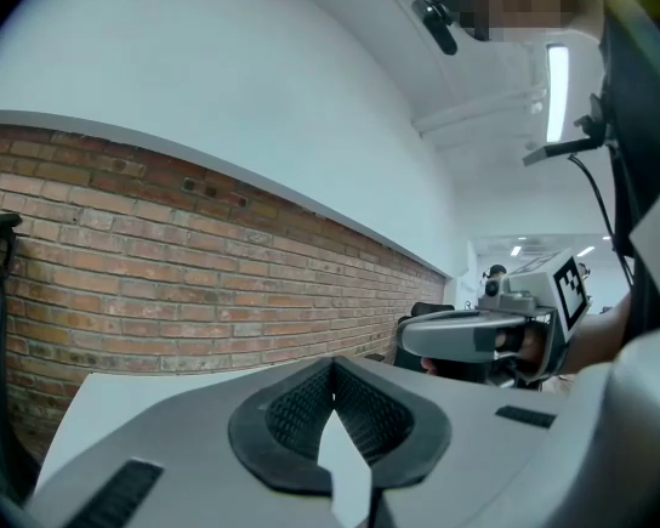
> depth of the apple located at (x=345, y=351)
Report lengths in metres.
not found
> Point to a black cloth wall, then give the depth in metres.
no black cloth wall visible
> Between the point at (x=488, y=259) and the point at (x=415, y=118), which is at greater depth?
point at (x=488, y=259)
> The point at (x=237, y=157) — depth? Report lengths in metres.
0.46
